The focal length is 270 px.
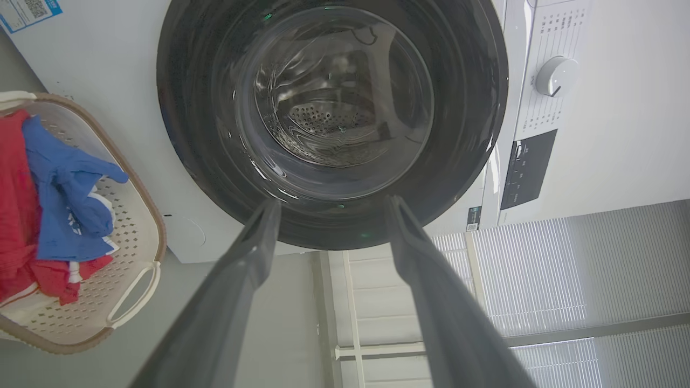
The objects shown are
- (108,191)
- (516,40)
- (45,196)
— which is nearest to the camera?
(45,196)

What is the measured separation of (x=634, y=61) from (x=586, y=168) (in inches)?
8.09

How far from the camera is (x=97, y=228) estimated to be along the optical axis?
14.97 inches

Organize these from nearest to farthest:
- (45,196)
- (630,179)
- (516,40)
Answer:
1. (45,196)
2. (516,40)
3. (630,179)

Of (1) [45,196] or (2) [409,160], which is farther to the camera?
(2) [409,160]

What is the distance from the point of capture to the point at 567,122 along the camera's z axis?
0.45m

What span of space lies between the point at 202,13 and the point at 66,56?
0.25 m

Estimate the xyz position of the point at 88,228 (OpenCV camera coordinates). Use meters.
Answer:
(-0.374, 0.061, 0.376)

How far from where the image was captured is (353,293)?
1985 millimetres

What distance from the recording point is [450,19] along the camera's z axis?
0.32 metres

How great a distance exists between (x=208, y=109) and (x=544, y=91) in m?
0.50

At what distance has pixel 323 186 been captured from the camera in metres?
0.50

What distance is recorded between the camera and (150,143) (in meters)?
0.46

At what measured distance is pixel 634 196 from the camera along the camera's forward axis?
579 millimetres

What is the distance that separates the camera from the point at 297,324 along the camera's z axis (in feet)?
4.44

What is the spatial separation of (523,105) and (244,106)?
0.44 meters

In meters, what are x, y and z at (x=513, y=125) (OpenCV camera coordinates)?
(0.283, -0.103, 0.432)

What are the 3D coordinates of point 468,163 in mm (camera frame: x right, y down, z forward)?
(196, -37, 413)

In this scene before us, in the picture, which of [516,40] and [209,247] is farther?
[209,247]

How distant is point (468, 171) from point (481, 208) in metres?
0.15

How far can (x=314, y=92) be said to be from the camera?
0.44m

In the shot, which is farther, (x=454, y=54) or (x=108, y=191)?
(x=108, y=191)

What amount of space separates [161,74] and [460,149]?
44.2 centimetres
